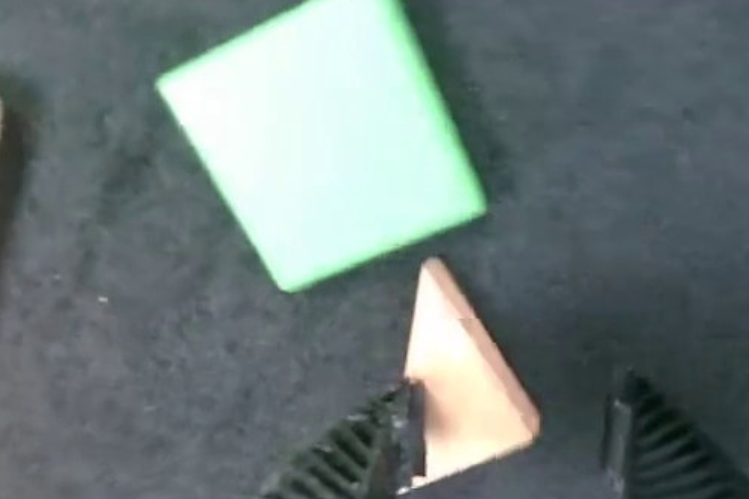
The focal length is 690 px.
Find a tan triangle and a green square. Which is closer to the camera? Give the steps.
Tan triangle: pixel (479, 413), depth ≈ 12.3 cm
Green square: pixel (314, 117), depth ≈ 9.8 cm
Comparison: 9.8 < 12.3
Answer: green square
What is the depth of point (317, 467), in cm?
10.4
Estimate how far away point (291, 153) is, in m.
0.100
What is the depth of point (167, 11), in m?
0.101
